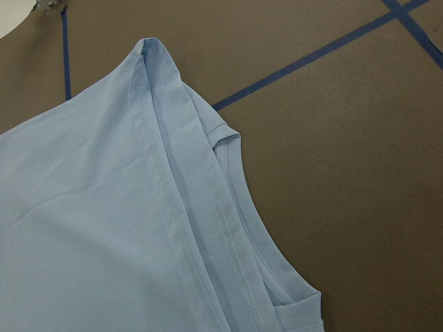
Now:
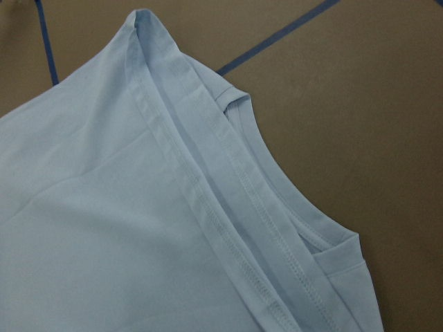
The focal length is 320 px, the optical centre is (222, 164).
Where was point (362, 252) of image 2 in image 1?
[321, 312]
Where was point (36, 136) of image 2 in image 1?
[44, 148]
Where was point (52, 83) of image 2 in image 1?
[65, 97]
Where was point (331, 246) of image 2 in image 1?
[293, 301]
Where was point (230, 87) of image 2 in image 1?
[222, 124]
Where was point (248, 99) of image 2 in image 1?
[238, 138]
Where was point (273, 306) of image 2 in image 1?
out of view
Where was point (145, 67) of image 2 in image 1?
[148, 93]
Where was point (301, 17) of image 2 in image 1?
[299, 61]
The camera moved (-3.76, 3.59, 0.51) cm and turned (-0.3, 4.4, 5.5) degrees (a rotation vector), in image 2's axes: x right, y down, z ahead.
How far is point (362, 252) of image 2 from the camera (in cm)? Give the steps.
In image 1: (321, 312)
Lens distortion: small
Corrected for the turn = (321, 312) rotated by (0.3, -4.4, -5.5) degrees = (308, 298)
Parallax in x = 308 - 362 = -54 px
Pixels from centre = 308 - 222 = 86 px
Depth = (focal length * move right - pixels from centre * move ahead) / parallax = (320 * (-3.76) - 86 * 0.51) / (-54) = (-1203.2 - 43.86) / (-54) = -1247.06 / (-54) = 23.1 cm
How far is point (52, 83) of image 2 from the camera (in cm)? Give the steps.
In image 1: (65, 97)
Lens distortion: small
Corrected for the turn = (65, 97) rotated by (0.3, -4.4, -5.5) degrees = (27, 110)
Parallax in y = 110 - 83 = 27 px
Pixels from centre = 110 - 164 = -54 px
Depth = (focal length * move down - pixels from centre * move ahead) / parallax = (320 * 3.59 - (-54) * 0.51) / 27 = (1148.8 - (-27.54)) / 27 = 1176.34 / 27 = 43.6 cm
